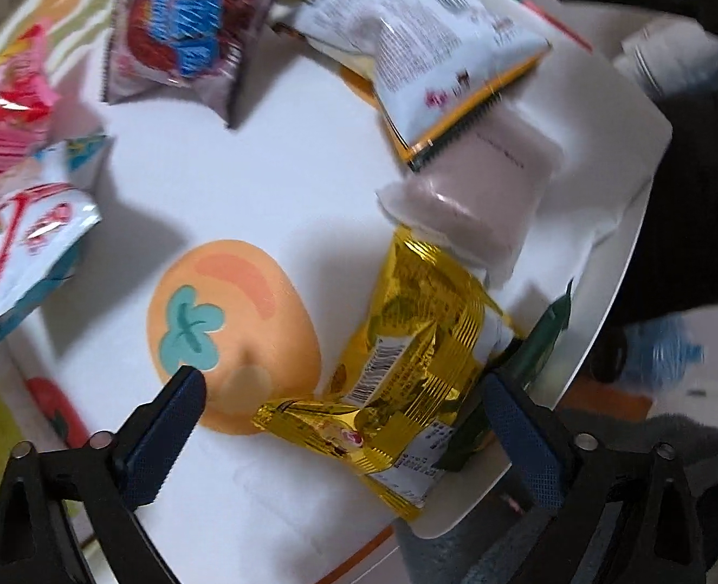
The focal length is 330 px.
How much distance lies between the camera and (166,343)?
0.518 feet

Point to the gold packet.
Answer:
[416, 373]

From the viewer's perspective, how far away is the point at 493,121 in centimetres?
17.6

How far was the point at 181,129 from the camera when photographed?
6.66 inches

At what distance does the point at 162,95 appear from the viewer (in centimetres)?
17.0

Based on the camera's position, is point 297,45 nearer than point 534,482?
No

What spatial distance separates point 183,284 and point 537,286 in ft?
0.638

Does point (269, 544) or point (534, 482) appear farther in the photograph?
point (269, 544)

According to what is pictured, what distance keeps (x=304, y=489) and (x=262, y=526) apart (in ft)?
0.126

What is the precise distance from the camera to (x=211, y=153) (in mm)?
169

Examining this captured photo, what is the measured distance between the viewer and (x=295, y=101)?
0.571ft

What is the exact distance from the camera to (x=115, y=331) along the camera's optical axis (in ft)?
0.510

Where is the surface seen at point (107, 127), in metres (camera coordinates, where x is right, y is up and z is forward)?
(-0.179, 0.117, 0.166)

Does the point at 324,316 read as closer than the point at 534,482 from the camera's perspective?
No

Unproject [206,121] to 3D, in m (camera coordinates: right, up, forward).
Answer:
(-0.093, 0.105, 0.171)

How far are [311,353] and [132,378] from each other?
10.7cm

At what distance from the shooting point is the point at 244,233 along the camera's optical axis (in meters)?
0.166

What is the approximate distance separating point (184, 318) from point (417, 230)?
0.132 m
